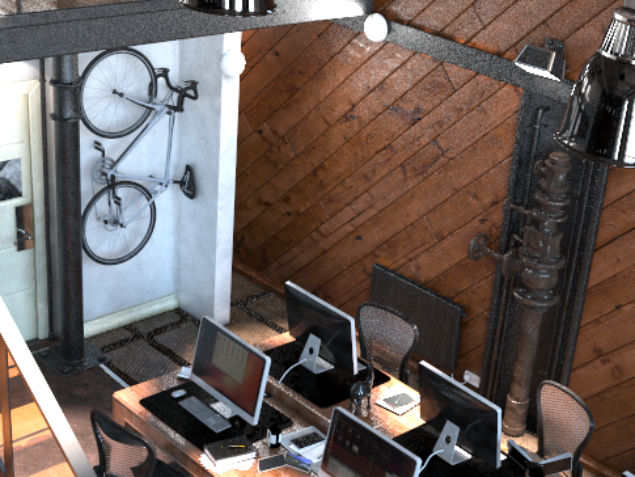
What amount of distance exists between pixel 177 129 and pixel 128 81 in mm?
675

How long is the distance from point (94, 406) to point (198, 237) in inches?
72.9

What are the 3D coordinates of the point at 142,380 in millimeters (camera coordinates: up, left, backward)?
(-1158, 1416, -9577)

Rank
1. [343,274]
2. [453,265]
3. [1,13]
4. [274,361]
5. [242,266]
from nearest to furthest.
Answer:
[1,13] → [274,361] → [453,265] → [343,274] → [242,266]

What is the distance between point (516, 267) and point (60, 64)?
3.67m

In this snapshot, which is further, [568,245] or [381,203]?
[381,203]

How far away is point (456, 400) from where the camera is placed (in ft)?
24.0

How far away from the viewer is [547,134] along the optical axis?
28.1ft

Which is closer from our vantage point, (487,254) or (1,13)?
(1,13)

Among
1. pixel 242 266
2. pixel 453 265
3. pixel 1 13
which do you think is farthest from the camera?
pixel 242 266

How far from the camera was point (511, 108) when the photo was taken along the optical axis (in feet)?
28.2

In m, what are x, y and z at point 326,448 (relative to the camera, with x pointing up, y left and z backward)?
(-1.28, -0.06, -7.05)

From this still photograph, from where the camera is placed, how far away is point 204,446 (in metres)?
7.40

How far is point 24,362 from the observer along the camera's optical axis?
5.04 meters

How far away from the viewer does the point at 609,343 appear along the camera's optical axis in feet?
27.6

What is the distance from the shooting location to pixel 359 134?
9861 millimetres

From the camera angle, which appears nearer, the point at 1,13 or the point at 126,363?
the point at 1,13

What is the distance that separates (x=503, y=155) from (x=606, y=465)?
2.51m

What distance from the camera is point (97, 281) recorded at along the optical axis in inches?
397

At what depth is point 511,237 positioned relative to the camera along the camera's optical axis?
884 cm

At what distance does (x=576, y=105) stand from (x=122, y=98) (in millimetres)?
5910

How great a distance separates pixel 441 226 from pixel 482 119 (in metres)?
1.02

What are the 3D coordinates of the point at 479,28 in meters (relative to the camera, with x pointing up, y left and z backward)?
(1.57, -1.21, -8.64)
